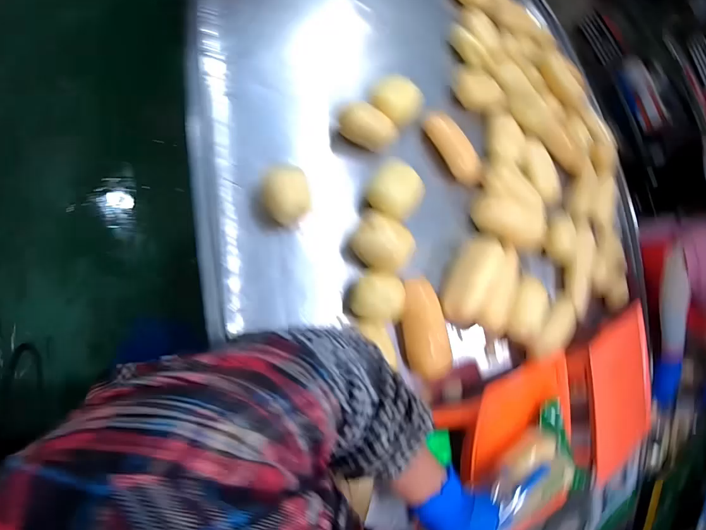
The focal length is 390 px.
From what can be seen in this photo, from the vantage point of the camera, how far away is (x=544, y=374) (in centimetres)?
57.1

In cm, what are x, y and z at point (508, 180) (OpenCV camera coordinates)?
(28.7, -14.7, 65.6)

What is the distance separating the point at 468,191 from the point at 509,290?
0.195 metres

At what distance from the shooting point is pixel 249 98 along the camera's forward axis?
2.026 ft

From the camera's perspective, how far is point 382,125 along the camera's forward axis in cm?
59.9

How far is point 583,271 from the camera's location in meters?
0.747

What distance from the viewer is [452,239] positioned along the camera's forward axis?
2.206ft

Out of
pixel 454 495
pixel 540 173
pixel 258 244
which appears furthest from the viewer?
pixel 540 173

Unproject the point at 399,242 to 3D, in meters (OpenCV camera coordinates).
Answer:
(0.069, -0.034, 0.582)

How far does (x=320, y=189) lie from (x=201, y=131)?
1334 millimetres

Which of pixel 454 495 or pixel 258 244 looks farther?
pixel 258 244

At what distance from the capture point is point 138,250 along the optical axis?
4.113ft

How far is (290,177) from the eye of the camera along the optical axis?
51.9cm

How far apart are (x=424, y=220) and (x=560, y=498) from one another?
20.64 inches

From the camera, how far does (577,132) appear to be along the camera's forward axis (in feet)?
2.688

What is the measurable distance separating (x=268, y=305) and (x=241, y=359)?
324 millimetres

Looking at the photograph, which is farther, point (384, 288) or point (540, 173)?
point (540, 173)

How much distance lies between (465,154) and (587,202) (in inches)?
13.99

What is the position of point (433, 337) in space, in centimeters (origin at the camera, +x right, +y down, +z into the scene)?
(12.4, 10.9, 58.0)

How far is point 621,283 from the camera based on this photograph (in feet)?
2.586

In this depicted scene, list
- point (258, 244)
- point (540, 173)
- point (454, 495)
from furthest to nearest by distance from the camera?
point (540, 173) → point (258, 244) → point (454, 495)

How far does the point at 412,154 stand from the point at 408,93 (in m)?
0.111
